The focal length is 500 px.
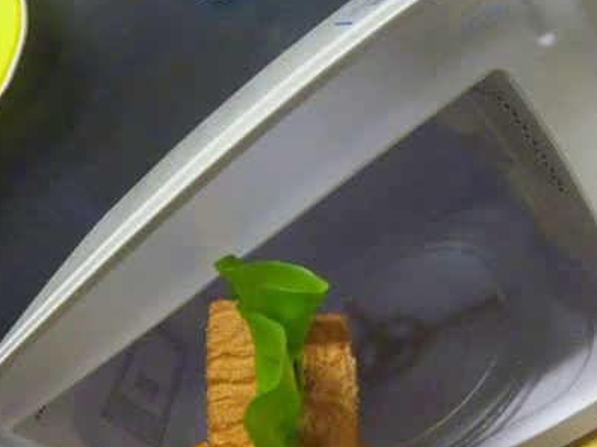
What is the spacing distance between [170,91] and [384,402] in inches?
14.54

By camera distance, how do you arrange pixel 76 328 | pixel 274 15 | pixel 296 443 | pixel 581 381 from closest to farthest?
pixel 296 443
pixel 76 328
pixel 581 381
pixel 274 15

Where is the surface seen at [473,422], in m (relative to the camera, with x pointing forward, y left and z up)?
(0.229, -0.096, -0.120)

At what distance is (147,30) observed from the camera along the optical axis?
426 mm

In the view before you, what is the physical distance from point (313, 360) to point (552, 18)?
122mm

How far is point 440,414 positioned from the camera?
242 mm

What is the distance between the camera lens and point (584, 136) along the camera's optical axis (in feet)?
0.410

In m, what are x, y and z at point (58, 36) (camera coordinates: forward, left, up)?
(0.422, 0.245, 0.223)

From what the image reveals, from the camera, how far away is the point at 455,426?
0.232 m

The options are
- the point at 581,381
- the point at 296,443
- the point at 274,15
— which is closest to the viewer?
the point at 296,443

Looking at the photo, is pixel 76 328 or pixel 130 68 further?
pixel 130 68

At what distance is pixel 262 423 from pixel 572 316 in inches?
7.99

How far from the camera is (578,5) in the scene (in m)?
0.104

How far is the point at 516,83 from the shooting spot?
0.118 meters

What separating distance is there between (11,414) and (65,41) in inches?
16.29

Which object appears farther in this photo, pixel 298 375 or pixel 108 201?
pixel 108 201

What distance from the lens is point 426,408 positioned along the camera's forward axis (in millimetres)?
251

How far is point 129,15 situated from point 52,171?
0.203 metres

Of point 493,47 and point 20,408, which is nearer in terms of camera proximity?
point 493,47

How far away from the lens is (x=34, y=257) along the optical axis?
1.635ft

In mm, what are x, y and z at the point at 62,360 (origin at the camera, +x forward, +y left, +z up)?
(158, 88, -58)

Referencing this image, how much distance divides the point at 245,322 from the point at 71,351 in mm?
82

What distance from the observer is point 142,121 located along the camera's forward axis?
456mm
